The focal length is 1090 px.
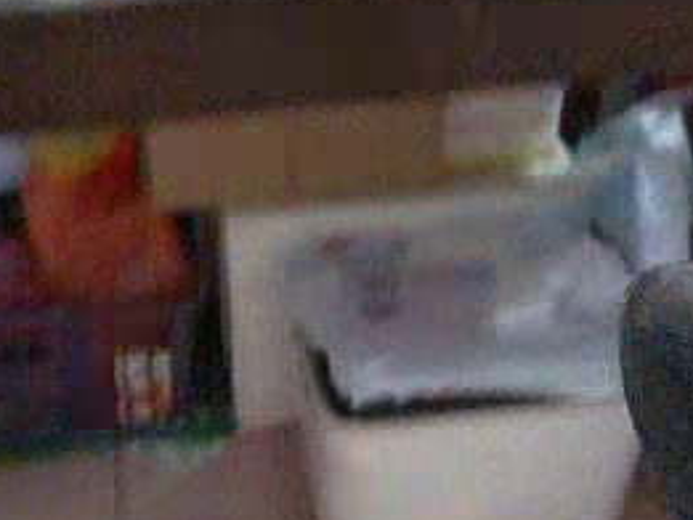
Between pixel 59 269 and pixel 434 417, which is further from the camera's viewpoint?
pixel 59 269

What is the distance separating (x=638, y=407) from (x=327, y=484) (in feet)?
3.039

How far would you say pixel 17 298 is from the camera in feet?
3.593

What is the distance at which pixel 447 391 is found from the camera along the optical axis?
942 millimetres

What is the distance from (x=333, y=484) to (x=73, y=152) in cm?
40.9

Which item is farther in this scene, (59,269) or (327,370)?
(59,269)

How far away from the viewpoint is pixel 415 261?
104.5 centimetres

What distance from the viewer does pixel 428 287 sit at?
101.3 cm

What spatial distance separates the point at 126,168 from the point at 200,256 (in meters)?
0.138

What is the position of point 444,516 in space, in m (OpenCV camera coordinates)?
(0.089, 0.242, 1.048)

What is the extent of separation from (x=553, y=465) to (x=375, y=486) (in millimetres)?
164

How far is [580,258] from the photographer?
1.047 meters

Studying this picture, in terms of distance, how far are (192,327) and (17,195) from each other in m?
0.239

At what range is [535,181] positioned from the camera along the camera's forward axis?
3.660ft

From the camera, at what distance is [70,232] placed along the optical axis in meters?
1.074

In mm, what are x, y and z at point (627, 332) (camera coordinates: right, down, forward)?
(26, 7, 106)

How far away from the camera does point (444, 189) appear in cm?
110.5

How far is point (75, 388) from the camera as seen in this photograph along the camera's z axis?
1171mm

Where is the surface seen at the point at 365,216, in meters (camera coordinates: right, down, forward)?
(0.016, -0.044, 1.080)

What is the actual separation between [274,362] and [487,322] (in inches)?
11.22
